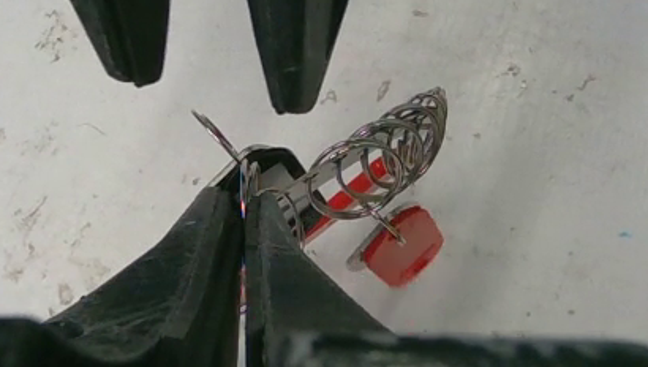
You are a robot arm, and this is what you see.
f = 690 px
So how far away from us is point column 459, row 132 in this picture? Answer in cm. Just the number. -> 28.5
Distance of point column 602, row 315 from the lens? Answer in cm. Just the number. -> 24.6
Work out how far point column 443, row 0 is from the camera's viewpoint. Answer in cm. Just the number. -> 31.2
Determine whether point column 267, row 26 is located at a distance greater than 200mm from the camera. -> No
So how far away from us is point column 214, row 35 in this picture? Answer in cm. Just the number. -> 33.8
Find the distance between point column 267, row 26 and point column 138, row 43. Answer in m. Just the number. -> 0.037
